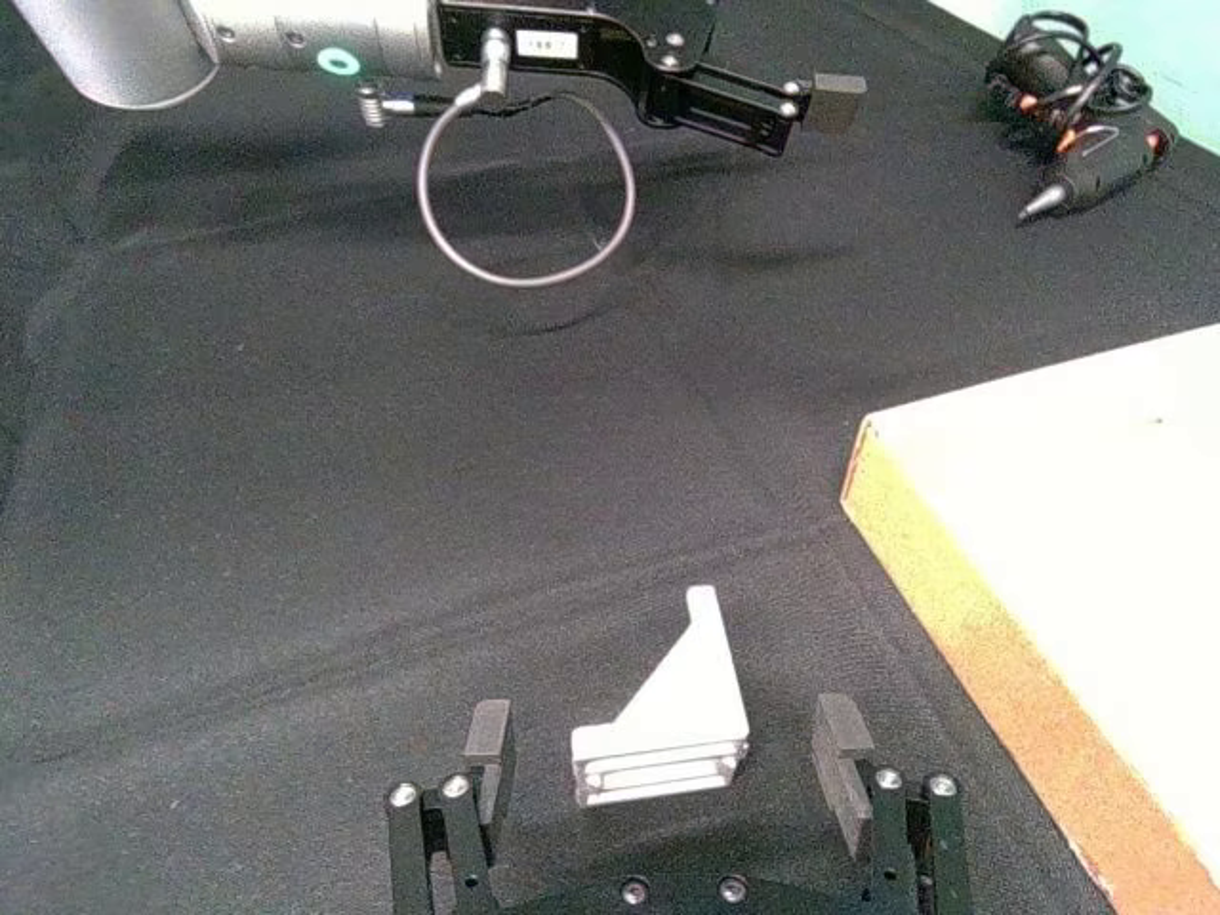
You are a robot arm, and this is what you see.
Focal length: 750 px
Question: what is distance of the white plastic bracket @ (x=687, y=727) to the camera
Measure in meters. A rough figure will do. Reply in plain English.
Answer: The camera sees the white plastic bracket @ (x=687, y=727) at a depth of 0.17 m.

